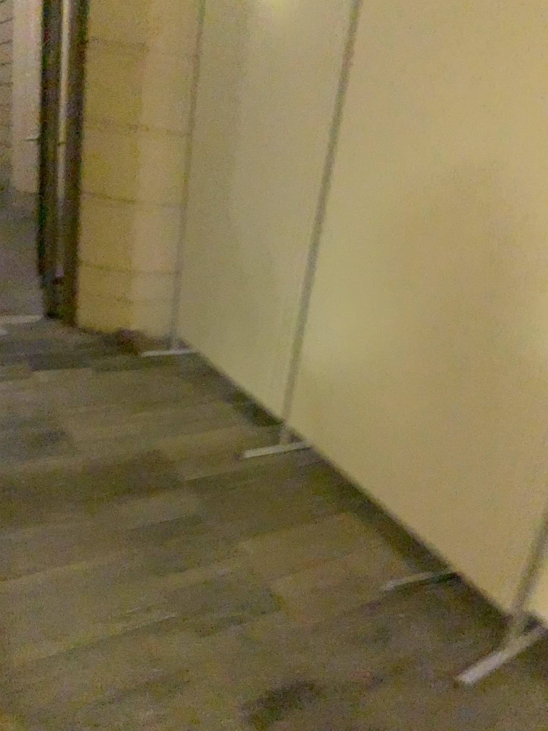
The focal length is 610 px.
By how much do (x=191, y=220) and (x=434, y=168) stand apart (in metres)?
1.78

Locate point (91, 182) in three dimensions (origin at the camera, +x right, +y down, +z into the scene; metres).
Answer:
(-1.06, -1.02, 3.53)

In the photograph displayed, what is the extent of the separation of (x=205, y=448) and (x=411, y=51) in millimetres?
1684

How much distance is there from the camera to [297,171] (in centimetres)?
247

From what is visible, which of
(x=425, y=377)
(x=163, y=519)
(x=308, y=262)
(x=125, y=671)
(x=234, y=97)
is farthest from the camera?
(x=234, y=97)

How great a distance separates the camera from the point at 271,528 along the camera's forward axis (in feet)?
6.99

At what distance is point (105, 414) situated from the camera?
9.05 ft

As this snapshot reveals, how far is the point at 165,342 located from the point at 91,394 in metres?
0.88

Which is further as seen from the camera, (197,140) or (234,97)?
(197,140)

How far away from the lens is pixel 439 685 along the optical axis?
158 cm

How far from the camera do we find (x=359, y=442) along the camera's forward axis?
2221 millimetres

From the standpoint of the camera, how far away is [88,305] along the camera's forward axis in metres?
3.77

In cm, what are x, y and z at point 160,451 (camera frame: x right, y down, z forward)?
(-47, 39, 252)

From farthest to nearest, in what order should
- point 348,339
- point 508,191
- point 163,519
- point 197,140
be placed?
point 197,140 → point 348,339 → point 163,519 → point 508,191

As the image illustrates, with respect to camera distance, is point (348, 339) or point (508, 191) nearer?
point (508, 191)

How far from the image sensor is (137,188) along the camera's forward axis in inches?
139

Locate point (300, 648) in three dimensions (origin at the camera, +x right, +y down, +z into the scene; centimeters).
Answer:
(7, 78, 163)

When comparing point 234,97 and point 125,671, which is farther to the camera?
point 234,97

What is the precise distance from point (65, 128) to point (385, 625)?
319 centimetres

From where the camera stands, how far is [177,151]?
347 cm

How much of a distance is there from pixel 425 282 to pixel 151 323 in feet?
7.59

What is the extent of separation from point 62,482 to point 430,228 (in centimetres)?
155

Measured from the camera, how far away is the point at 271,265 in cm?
267
